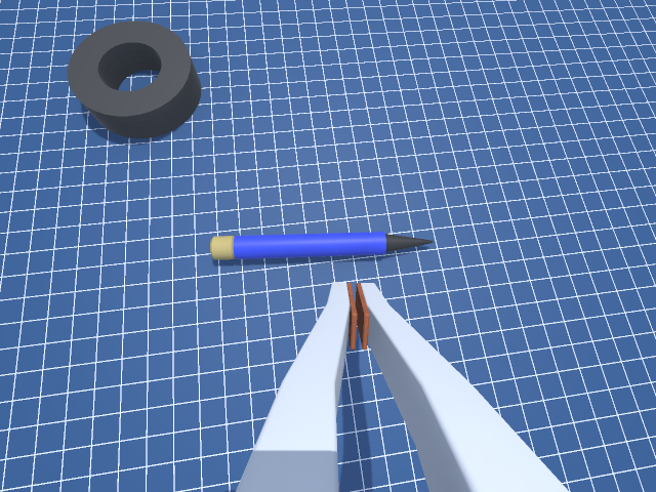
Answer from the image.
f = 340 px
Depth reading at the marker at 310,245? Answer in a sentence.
That's 16 cm.
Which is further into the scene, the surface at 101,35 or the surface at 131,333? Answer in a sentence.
The surface at 101,35 is the farther one.
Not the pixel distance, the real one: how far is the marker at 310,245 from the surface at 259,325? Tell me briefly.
roughly 5 cm
